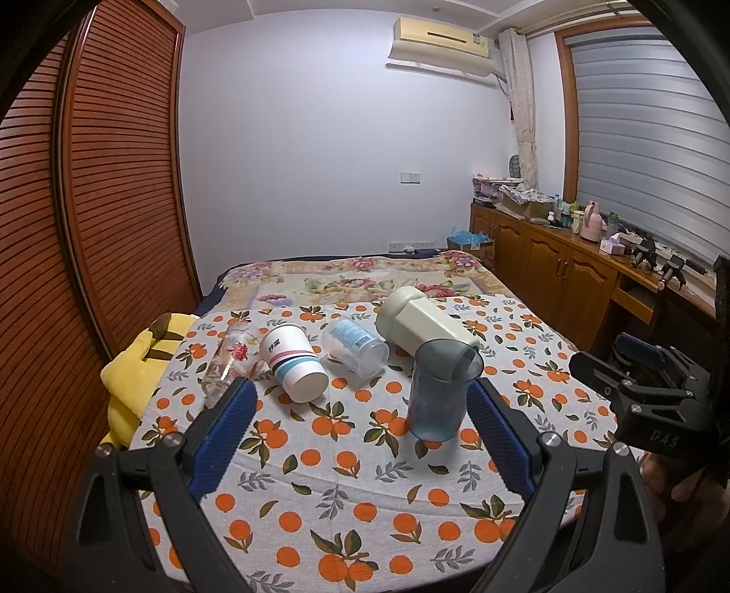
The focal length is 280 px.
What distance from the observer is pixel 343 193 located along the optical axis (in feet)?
6.878

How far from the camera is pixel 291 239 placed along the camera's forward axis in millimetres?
2193

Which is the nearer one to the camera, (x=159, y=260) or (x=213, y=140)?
(x=159, y=260)

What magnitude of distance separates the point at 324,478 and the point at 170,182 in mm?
1287

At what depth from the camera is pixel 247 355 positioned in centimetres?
32.7

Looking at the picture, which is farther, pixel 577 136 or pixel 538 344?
pixel 577 136

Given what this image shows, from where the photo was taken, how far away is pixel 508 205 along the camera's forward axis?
1773mm

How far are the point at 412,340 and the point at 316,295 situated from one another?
853 millimetres

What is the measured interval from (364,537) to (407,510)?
0.154ft

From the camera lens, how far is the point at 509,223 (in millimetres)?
1782

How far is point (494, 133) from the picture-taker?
1995mm

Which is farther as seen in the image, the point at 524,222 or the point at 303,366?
the point at 524,222

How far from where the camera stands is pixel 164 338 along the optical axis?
0.553 m

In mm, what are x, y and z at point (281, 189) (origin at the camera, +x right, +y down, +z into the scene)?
(-638, -883, 1993)

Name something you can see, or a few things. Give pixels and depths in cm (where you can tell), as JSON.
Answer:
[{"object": "flowered glass", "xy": [228, 358]}, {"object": "translucent blue-grey cup", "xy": [440, 392], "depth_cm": 23.0}, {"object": "cream jar", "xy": [422, 322], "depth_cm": 35.7}, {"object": "clear blue-labelled cup", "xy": [354, 347]}, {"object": "striped paper cup", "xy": [292, 363], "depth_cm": 30.8}, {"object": "slatted wardrobe", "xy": [91, 205]}]

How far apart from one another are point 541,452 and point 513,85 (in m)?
2.636

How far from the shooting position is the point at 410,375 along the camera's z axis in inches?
14.58

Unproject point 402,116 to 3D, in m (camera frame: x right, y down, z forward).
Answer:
(0.314, -1.493, 1.859)
